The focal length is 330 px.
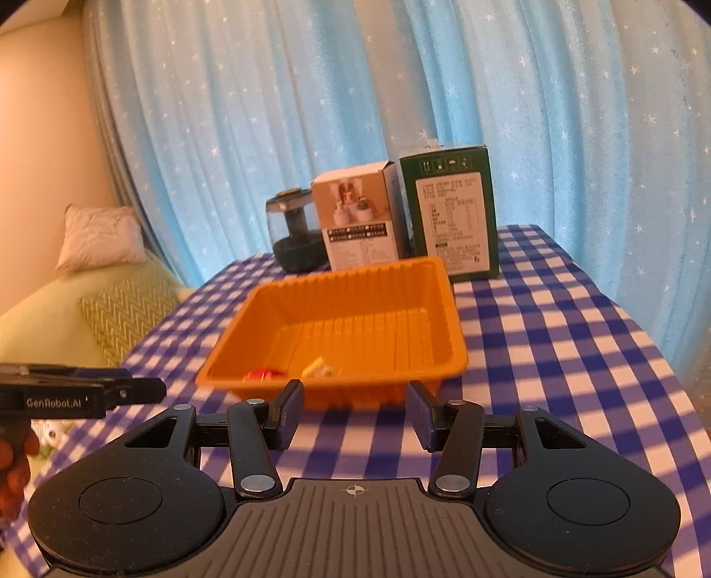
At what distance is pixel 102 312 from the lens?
1.040 m

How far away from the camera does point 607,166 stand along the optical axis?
53.6cm

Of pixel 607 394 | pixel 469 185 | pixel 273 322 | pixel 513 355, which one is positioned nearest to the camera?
pixel 607 394

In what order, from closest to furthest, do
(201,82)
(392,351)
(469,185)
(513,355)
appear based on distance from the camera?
(513,355), (392,351), (469,185), (201,82)

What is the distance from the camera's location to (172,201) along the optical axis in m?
1.226

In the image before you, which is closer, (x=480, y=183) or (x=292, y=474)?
(x=292, y=474)

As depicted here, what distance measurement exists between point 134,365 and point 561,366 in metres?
0.650

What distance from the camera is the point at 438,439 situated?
8.9 centimetres

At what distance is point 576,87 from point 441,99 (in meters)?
0.336

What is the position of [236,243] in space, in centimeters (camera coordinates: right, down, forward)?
(-44.5, -24.0, 118.2)

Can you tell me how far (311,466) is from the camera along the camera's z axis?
11.02 inches

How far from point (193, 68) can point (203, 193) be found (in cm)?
51.1

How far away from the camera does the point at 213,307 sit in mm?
630

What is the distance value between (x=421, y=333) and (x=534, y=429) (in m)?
0.343

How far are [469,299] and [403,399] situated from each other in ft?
0.664

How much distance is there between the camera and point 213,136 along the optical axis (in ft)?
3.130

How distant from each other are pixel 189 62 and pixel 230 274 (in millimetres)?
817

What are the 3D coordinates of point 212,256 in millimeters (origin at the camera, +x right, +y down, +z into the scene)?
(-610, -221, 1325)

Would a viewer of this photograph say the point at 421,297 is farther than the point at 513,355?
Yes

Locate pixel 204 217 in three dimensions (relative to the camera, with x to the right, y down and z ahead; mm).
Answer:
(-615, -371, 1232)

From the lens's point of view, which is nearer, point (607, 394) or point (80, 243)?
point (607, 394)

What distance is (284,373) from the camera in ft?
1.335

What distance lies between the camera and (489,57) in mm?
514
